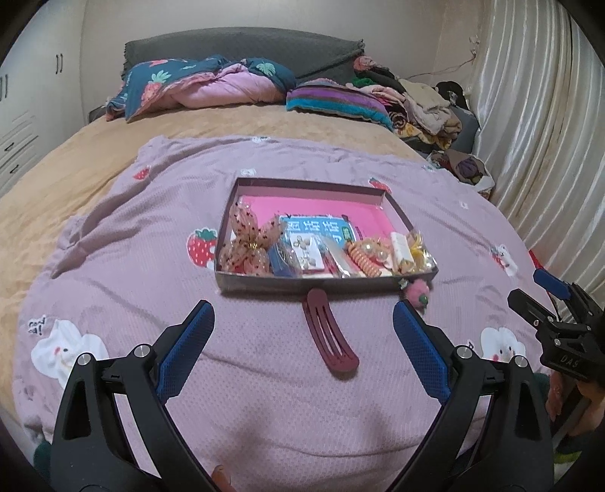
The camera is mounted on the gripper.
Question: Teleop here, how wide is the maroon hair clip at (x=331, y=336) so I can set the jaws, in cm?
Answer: 3.1 cm

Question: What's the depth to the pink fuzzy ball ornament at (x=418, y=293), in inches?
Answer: 10.8 in

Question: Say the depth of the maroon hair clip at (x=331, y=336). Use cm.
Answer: 23.8 cm

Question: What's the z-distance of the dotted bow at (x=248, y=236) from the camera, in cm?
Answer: 30.3 cm

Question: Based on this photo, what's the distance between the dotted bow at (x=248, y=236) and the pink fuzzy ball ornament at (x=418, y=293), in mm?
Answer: 237 mm

